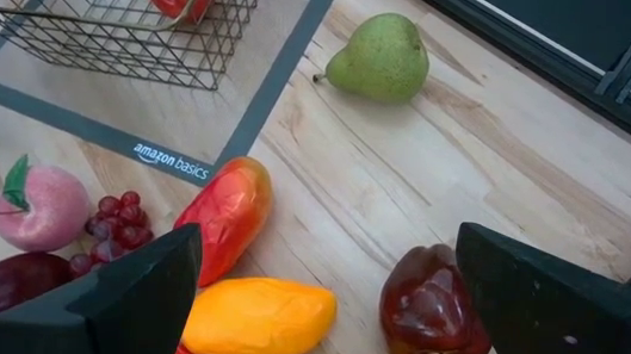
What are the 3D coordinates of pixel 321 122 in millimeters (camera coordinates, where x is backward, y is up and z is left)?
(-392, 55, -5)

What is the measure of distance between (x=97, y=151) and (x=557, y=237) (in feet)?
1.46

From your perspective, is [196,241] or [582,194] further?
[582,194]

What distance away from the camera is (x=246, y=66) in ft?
1.42

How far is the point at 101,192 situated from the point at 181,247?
0.35 m

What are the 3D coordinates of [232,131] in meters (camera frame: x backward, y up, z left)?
(-0.398, 0.047, 0.087)

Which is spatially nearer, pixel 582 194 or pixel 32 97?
pixel 582 194

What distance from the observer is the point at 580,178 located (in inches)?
13.48

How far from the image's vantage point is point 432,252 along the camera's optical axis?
0.28 m

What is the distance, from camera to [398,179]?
1.175ft

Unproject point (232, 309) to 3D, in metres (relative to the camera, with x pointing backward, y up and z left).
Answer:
(-0.275, -0.094, 0.060)

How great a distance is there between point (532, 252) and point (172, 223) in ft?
1.08

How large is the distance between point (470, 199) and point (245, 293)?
20.6cm

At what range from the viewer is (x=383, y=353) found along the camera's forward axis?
299 millimetres

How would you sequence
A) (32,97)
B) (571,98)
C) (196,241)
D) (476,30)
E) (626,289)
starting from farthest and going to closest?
1. (32,97)
2. (476,30)
3. (571,98)
4. (196,241)
5. (626,289)

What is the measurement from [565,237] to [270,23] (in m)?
0.37

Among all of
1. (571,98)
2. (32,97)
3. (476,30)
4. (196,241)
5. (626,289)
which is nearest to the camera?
(626,289)

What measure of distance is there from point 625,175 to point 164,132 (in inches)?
16.91

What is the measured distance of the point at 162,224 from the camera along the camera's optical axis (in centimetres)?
36.1

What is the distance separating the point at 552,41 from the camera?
0.39 m

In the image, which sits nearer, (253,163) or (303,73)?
(253,163)

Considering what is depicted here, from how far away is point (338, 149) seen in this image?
0.38 metres

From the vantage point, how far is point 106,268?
2.89 inches
